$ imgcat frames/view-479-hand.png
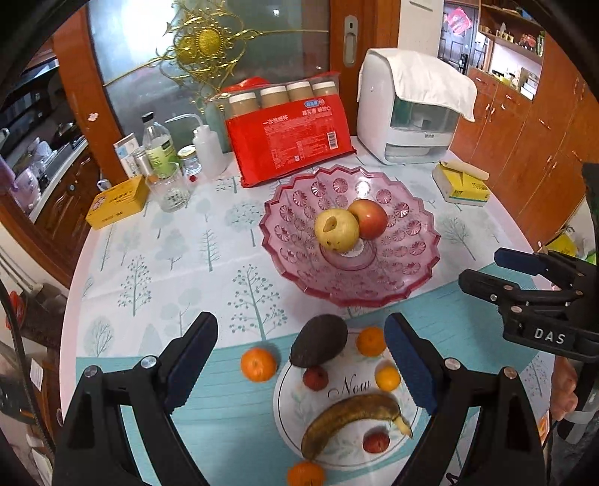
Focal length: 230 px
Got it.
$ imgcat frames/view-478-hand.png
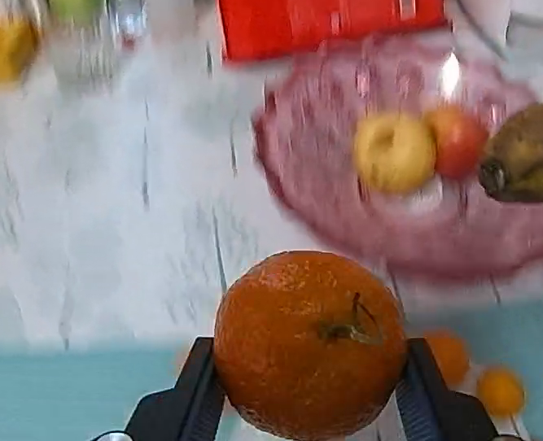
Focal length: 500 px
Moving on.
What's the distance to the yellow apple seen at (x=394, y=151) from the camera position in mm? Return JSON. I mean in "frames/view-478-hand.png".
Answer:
{"result_mm": 379}
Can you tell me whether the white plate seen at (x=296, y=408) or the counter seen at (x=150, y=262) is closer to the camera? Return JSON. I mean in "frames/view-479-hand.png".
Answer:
{"result": "white plate"}
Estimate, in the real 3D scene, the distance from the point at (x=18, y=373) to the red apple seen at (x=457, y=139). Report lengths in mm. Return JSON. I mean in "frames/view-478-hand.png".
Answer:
{"result_mm": 395}
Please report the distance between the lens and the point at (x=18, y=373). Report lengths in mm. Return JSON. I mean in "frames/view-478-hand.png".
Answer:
{"result_mm": 331}
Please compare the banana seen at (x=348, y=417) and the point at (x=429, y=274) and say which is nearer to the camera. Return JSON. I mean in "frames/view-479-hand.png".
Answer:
{"result": "banana seen at (x=348, y=417)"}
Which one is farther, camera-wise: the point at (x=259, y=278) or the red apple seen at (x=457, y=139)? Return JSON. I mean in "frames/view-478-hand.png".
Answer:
{"result": "red apple seen at (x=457, y=139)"}
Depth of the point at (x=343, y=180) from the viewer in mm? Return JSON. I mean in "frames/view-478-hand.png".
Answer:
{"result_mm": 430}
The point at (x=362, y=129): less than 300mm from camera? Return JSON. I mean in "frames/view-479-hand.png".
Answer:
{"result": false}
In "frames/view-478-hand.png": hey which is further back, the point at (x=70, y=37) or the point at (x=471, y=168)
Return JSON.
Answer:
{"result": "point at (x=70, y=37)"}
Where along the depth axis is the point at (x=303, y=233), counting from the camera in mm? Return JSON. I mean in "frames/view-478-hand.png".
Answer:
{"result_mm": 405}
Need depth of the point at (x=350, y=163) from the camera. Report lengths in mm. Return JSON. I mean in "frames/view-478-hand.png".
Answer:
{"result_mm": 443}
